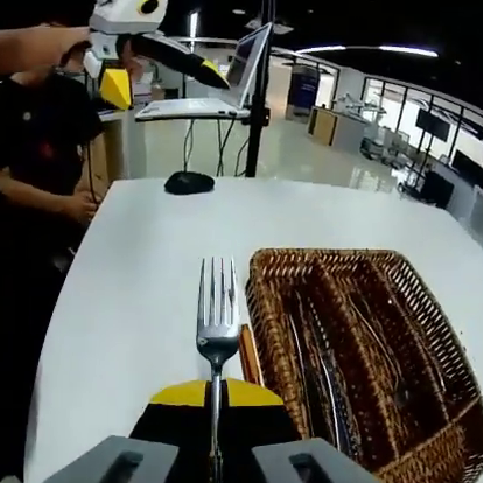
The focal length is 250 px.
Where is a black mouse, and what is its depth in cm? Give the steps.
Pixel: (184, 183)
Edges: (166, 183), (214, 183)
Size in pixels = 214 - 166 = 48 px
Real size: about 9.9 cm
Distance from the camera = focal length * real size / size in pixels = 250 * 9.9 / 48 = 51.6 cm
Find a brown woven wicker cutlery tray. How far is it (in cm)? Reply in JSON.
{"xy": [364, 359], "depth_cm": 18.6}
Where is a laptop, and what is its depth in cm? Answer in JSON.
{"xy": [244, 68], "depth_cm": 47.6}
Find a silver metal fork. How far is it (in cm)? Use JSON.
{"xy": [218, 321], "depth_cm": 14.7}
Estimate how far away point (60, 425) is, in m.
0.163
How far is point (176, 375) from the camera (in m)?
0.221
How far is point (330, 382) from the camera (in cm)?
21.1
